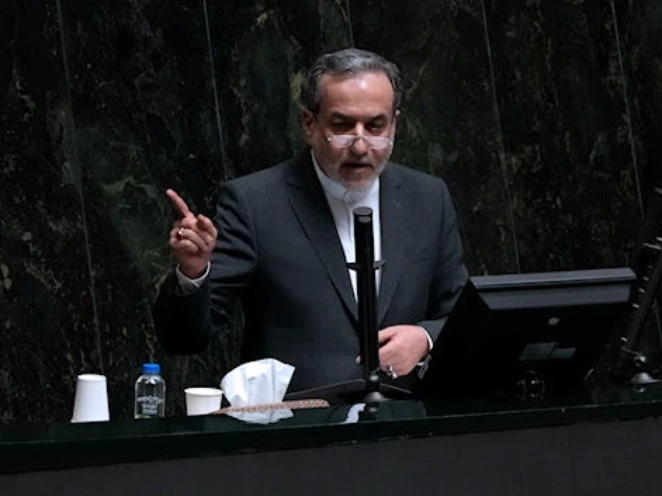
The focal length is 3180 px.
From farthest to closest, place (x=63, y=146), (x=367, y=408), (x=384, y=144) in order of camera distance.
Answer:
(x=63, y=146) > (x=384, y=144) > (x=367, y=408)

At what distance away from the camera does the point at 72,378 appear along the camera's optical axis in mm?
10561

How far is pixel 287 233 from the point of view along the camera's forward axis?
27.3 feet

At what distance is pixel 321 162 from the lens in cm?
841

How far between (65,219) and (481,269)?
184 centimetres

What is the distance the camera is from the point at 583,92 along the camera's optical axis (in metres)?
12.0

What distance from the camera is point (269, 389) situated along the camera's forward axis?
6.74 metres

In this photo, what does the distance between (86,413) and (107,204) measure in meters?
3.83

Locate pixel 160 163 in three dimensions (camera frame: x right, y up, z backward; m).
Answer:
(-0.59, 0.29, -10.95)

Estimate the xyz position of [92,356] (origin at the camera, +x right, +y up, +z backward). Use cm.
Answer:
(-80, -36, -1064)

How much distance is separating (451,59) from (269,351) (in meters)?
3.75

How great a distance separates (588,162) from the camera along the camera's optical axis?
1195 cm

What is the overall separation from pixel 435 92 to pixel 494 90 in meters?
0.30

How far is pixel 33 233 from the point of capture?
34.6 feet

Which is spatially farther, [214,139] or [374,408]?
[214,139]

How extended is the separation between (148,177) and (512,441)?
5.50 metres

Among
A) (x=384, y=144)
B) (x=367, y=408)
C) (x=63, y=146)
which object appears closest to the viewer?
(x=367, y=408)

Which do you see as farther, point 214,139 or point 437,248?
point 214,139

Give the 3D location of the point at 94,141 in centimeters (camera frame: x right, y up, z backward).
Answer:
(-80, 36, -1076)

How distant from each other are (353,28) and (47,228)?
62.5 inches

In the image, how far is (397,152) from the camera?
1155cm

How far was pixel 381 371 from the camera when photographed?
24.1 ft

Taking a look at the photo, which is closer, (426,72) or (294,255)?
(294,255)
